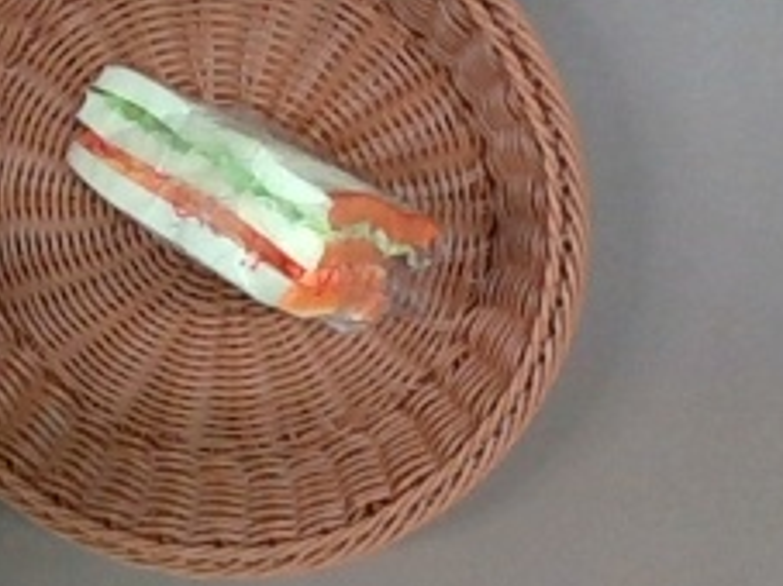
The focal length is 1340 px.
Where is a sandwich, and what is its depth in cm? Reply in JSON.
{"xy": [263, 211], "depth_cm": 46.8}
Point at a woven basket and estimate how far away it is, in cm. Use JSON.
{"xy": [177, 425], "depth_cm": 59.4}
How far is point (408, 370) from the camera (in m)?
0.58
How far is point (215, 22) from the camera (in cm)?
55.3
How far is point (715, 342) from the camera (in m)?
0.60
